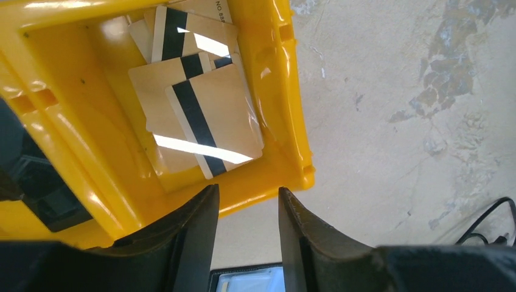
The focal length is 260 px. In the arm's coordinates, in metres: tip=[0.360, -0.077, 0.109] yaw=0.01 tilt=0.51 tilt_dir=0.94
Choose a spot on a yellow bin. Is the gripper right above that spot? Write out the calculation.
Yellow bin: pixel (69, 58)
Going straight down, the gripper lands at: (221, 139)
Offset right in the image ≈ -0.080 m
Offset up in the image ≈ 0.070 m
Image right, in the arm's axes = (cos(yaw), sin(yaw)) = (cos(0.01), sin(0.01)) = (1.000, 0.010)
Image up, in the arm's axes = (-sin(yaw), cos(yaw)) = (-0.010, 1.000)
Move = offset right × image right + offset up × image up = -0.080 × (1.000, 0.010) + 0.070 × (-0.010, 1.000) = (-0.081, 0.069) m
New position = tip + move = (0.360, -0.077) + (-0.081, 0.069) = (0.279, -0.008) m
Distance to move = √((-0.081)² + 0.069²) = 0.106 m
Lined up (within 0.02 m)? 0.106 ≥ 0.02, so no
